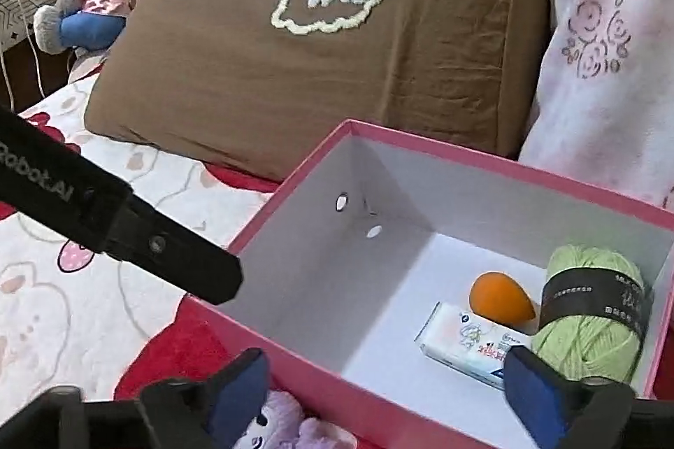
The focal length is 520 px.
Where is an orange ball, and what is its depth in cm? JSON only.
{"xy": [496, 296], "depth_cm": 39.1}
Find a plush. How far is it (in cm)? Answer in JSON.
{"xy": [89, 15], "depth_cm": 99.9}
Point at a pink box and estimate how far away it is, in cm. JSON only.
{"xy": [384, 226], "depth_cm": 49.4}
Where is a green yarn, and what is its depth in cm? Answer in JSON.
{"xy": [578, 347], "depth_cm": 31.5}
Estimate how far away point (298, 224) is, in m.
0.421
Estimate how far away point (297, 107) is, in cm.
49.7
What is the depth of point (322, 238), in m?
0.457
